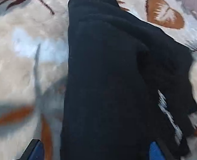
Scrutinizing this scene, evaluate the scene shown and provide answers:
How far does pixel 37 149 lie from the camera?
0.327 ft

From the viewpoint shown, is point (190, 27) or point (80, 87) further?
point (190, 27)

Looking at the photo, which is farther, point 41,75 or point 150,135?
point 41,75

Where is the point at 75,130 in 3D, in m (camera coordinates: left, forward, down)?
(0.017, 0.135, 0.038)

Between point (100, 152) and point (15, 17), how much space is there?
17.1cm

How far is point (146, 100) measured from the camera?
165mm

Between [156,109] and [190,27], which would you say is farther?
[190,27]

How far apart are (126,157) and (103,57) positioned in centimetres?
8.5

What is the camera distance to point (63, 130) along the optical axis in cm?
14.3

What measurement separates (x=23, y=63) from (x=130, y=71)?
0.105 meters

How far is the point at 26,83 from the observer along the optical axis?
0.551 feet

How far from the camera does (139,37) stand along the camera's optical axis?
20.4 cm

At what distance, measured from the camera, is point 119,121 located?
136 millimetres

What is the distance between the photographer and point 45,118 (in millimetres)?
163

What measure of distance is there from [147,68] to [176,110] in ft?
0.213

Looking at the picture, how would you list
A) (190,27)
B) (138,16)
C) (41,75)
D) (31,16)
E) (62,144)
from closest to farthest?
(62,144), (41,75), (31,16), (138,16), (190,27)

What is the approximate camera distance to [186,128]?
0.686ft

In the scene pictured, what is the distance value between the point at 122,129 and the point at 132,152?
0.021 m

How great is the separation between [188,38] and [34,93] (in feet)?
1.190

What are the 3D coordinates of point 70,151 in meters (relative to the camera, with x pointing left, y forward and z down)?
(0.021, 0.132, 0.054)

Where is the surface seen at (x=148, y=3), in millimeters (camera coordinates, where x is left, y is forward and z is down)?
(-108, 364, -167)

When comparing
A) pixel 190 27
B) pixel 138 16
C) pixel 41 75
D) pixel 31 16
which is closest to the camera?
pixel 41 75

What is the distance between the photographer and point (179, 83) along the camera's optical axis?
0.747ft
